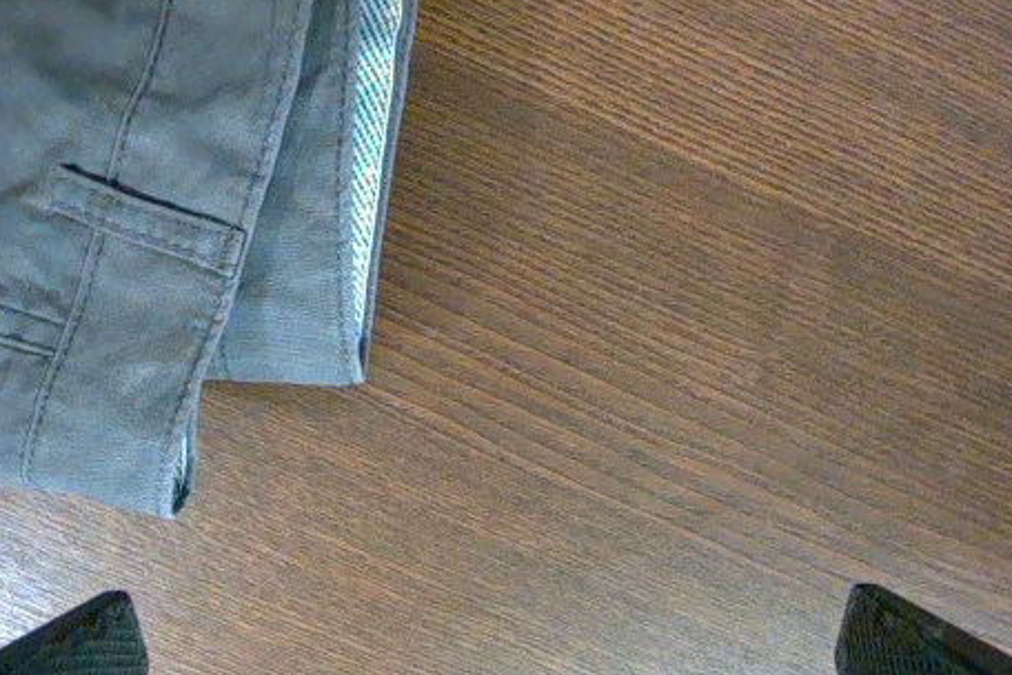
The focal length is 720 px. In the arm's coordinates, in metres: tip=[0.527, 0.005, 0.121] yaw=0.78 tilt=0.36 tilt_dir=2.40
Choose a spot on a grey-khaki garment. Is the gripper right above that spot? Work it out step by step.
Grey-khaki garment: pixel (87, 140)
Where the gripper would land: (501, 443)
Error right in the image ≈ -0.099 m
Error up in the image ≈ 0.080 m
Image right, in the arm's axes = (cos(yaw), sin(yaw)) = (cos(0.78), sin(0.78)) = (0.711, 0.703)
Image up, in the arm's axes = (-sin(yaw), cos(yaw)) = (-0.703, 0.711)
Move = error right × image right + error up × image up = -0.099 × (0.711, 0.703) + 0.080 × (-0.703, 0.711) = (-0.127, -0.013) m
Target = tip + move = (0.527, 0.005) + (-0.127, -0.013) = (0.400, -0.008) m
Length of the move = √((-0.127)² + (-0.013)²) = 0.128 m
Lined up (within 0.02 m)? 0.128 ≥ 0.02, so no
